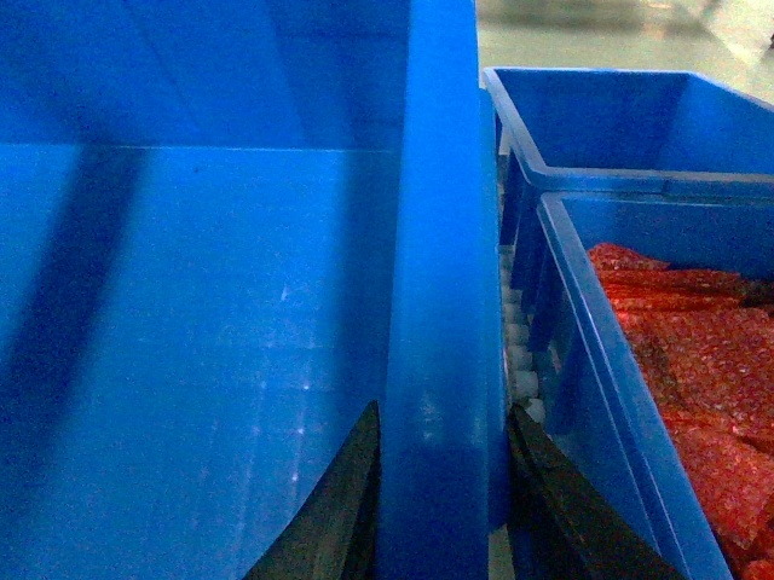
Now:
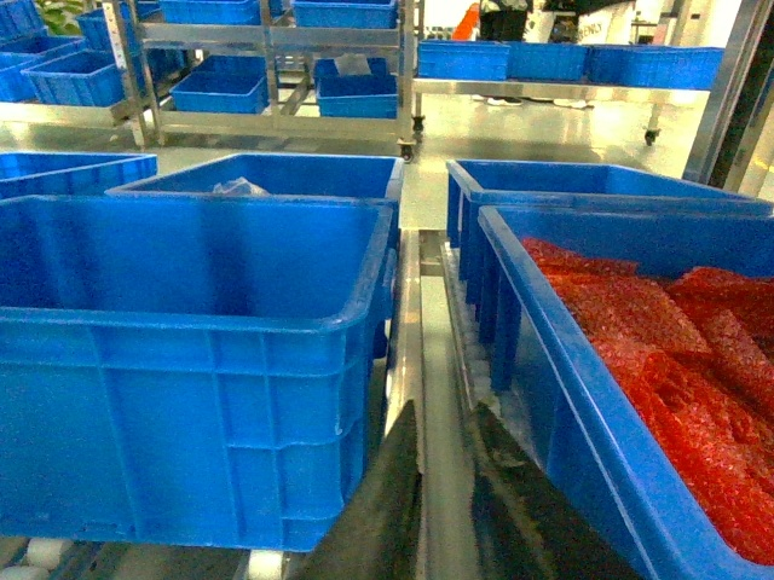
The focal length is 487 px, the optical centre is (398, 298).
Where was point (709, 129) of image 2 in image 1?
out of view
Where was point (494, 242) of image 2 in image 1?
[569, 283]
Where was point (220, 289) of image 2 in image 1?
hidden
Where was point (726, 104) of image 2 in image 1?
out of view
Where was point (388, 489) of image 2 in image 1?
on the gripper
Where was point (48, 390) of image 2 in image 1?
out of view
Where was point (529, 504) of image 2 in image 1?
on the gripper
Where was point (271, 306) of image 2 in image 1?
hidden
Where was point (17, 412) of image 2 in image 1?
out of view
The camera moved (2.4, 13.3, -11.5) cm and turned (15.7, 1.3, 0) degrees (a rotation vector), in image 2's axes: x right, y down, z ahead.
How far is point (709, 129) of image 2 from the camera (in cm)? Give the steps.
In image 1: out of view, so can't triangulate
Depth ≈ 78.4 cm
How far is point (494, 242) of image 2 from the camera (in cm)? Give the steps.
In image 1: (569, 283)
Lens distortion: small
Corrected for the turn = (569, 283) rotated by (-15.7, -1.3, 0) degrees = (561, 418)
Disparity in y = 418 - 242 = 176 px
Pixels from centre = 418 - 298 = 120 px
Depth = (focal length * move down - pixels from centre * move ahead) / disparity = (487 * 13.3 - 120 * (-11.5)) / 176 = (6477.1 - (-1380)) / 176 = 7857.1 / 176 = 44.6 cm
